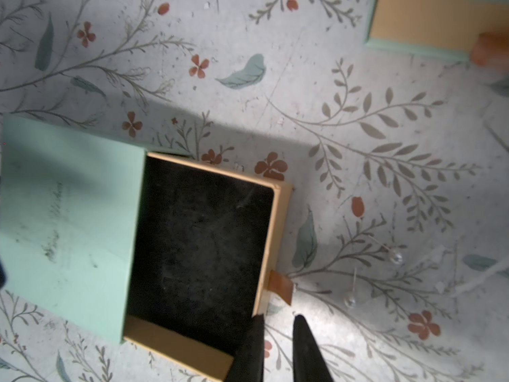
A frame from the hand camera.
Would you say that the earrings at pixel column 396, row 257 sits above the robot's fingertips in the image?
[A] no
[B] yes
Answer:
[B]
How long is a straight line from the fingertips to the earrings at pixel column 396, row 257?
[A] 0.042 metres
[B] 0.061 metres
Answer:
[B]
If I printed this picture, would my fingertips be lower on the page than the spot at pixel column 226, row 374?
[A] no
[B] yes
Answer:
[A]
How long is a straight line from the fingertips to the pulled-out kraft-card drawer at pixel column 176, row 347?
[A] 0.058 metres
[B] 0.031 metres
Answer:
[A]
